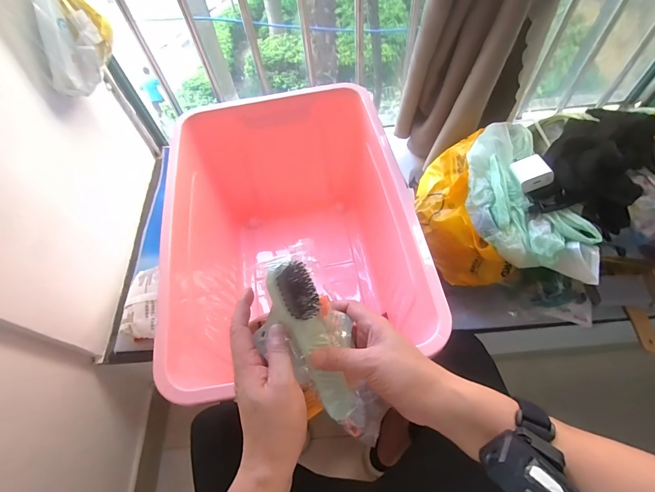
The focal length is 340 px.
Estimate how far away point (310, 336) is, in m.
0.316
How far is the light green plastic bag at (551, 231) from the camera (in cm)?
59.6
